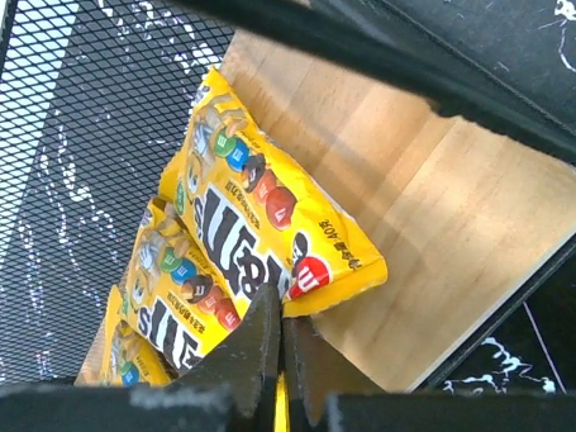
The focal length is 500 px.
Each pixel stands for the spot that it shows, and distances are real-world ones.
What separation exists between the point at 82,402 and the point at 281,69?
0.172 meters

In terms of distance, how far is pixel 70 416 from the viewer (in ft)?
0.104

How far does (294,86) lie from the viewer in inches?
7.29

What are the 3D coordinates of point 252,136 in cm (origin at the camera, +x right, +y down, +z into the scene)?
(-1.2, -2.6, 16.8)

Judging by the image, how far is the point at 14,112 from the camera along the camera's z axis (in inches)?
15.90

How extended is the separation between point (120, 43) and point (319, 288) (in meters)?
0.260

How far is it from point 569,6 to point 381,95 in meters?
0.054

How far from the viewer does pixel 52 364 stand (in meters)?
0.392

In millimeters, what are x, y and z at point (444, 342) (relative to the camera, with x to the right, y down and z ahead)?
(44, 36, 138)

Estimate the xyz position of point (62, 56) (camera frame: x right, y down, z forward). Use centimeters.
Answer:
(-17.5, -12.4, 39.1)

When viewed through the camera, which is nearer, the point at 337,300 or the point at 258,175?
the point at 337,300

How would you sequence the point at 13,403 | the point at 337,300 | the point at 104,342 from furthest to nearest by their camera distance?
the point at 104,342 > the point at 337,300 > the point at 13,403

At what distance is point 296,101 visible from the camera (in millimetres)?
184

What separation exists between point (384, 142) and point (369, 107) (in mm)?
13

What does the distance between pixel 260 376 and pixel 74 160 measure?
33.7 cm

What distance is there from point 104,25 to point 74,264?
0.558ft

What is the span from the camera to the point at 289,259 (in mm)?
140

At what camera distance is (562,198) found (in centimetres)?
11.8

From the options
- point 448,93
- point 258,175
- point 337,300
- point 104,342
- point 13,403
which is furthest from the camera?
point 104,342

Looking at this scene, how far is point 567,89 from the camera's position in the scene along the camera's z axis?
13.3 cm

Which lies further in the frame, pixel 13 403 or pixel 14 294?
pixel 14 294

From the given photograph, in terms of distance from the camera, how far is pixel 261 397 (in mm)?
71

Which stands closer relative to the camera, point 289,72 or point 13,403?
point 13,403
